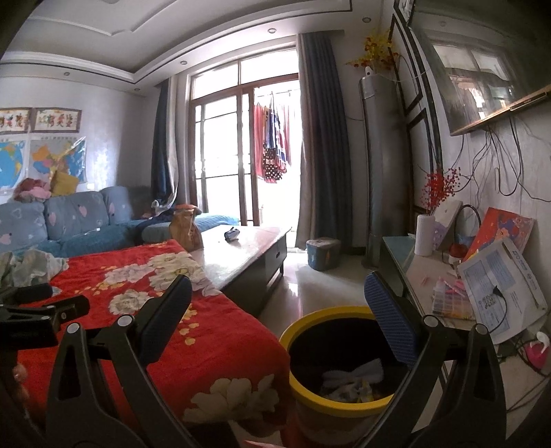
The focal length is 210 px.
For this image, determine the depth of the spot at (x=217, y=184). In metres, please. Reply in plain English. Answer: From the look of it, the spot at (x=217, y=184) is 2.86 m from the camera.
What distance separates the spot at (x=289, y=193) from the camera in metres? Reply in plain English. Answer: From where the picture was taken, the spot at (x=289, y=193) is about 2.99 m away.
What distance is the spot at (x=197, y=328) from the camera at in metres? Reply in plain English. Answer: The spot at (x=197, y=328) appears at a camera distance of 0.28 m.
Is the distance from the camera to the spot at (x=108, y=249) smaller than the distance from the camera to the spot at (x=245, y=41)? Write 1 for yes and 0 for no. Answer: 1
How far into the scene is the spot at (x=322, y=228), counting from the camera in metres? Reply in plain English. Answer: Relative to the camera, the spot at (x=322, y=228) sits at a depth of 2.11 m.
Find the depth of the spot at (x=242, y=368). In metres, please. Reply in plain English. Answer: The distance from the camera to the spot at (x=242, y=368) is 0.21 m.
